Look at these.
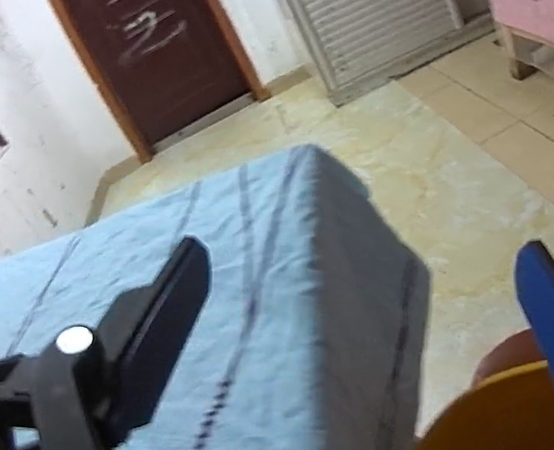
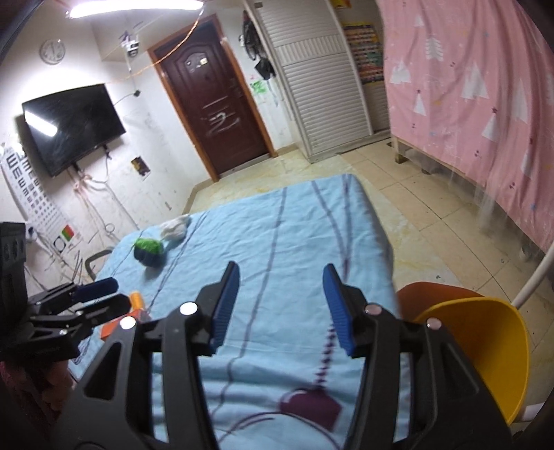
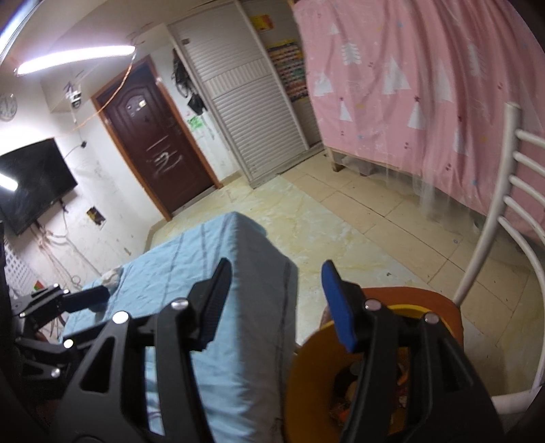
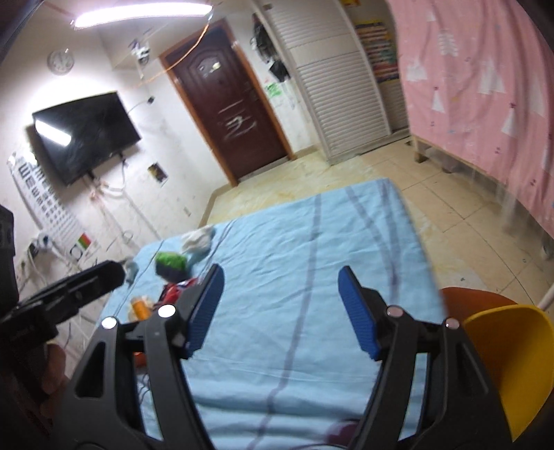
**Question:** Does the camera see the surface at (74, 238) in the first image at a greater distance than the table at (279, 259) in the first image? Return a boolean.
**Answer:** True

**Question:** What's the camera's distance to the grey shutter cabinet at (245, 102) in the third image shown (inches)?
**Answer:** It's roughly 70.8 inches from the lens.

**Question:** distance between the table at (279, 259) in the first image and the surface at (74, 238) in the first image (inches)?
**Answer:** ~11.1 inches

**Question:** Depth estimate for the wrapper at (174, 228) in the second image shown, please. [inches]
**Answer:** Roughly 13.5 inches from the viewpoint.

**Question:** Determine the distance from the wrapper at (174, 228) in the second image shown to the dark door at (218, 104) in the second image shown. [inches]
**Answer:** The distance is about 96.0 inches.

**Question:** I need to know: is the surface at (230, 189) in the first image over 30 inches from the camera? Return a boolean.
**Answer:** False

